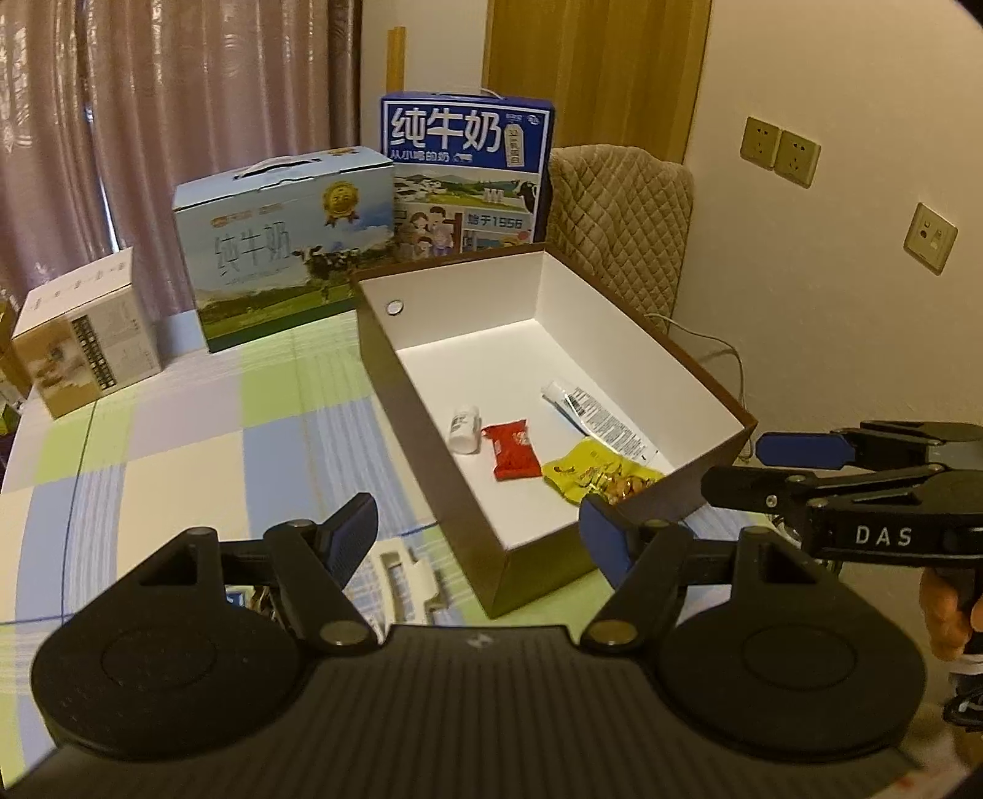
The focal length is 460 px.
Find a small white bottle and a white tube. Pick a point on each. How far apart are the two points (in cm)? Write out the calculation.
Small white bottle: at (466, 429), depth ≈ 43.1 cm
White tube: at (599, 418), depth ≈ 47.2 cm
Offset across the image ≈ 13.9 cm
Depth offset = 47.2 − 43.1 = 4.1 cm
Total distance = √(offset across the image² + depth offset²) = √(13.9² + 4.1²) = 14.5 cm
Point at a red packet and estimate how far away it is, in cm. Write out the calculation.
Location: (513, 450)
Edge pixels: (503, 423), (519, 478)
Size in pixels = √((519 − 503)² + (478 − 423)²) = 57 px
Physical size ≈ 5.7 cm
Distance = focal length × physical size ÷ size in pixels = 460 × 5.7 ÷ 57 = 46.0 cm
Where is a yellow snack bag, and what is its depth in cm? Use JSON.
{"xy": [599, 474], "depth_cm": 42.0}
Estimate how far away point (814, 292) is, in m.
0.69
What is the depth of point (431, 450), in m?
0.33
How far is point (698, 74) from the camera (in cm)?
71.7
